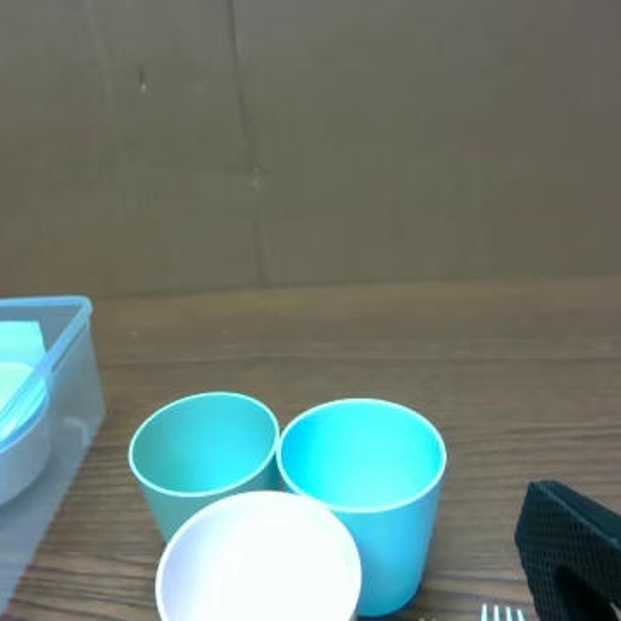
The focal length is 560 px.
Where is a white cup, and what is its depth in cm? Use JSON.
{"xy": [259, 561], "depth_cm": 22.3}
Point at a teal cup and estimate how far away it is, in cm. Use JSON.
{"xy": [363, 447], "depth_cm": 29.5}
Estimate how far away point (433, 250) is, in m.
0.58
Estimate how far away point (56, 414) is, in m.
0.36
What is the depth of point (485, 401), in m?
0.41
